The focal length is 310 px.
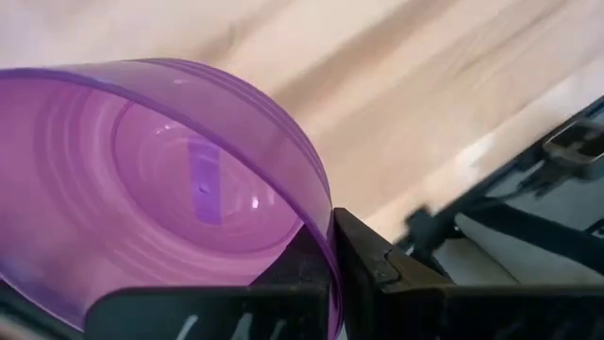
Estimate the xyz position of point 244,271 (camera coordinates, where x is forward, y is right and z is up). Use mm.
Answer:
(139, -27, -45)

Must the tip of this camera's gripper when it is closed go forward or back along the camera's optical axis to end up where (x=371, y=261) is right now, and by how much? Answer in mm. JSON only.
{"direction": "back", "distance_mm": 43}

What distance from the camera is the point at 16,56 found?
0.163 metres

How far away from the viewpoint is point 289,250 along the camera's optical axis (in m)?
0.073

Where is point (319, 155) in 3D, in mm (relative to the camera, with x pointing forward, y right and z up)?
(235, 11, 14)

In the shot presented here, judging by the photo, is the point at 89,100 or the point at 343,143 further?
the point at 343,143

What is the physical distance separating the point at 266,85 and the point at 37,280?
15.5cm

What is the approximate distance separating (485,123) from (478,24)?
84 mm

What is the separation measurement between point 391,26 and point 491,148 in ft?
0.502

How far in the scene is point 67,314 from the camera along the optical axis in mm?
123

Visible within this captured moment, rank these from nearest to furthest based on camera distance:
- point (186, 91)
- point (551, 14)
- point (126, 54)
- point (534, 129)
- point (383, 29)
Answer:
point (186, 91)
point (126, 54)
point (383, 29)
point (551, 14)
point (534, 129)

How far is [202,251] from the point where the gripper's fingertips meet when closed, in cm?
7.0

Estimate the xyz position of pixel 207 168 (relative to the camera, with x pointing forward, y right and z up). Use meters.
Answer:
(0.132, -0.042, 0.002)

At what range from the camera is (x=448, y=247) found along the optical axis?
0.301 meters

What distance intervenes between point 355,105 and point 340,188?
6.8 centimetres

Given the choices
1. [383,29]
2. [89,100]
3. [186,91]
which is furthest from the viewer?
[383,29]

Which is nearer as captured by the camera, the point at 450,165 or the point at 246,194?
the point at 246,194

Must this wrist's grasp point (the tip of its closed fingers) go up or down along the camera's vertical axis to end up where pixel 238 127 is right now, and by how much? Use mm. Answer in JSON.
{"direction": "up", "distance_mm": 32}

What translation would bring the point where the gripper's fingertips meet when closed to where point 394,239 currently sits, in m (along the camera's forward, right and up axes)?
(0.182, 0.075, -0.044)

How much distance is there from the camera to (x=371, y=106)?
0.762 ft

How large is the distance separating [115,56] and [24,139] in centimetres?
8.8

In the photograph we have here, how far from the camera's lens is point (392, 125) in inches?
9.61

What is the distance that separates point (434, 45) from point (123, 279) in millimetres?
248

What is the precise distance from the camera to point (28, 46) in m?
0.163

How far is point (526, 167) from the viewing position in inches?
11.50

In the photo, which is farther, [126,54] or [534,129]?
[534,129]

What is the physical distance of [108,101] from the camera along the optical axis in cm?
11.7
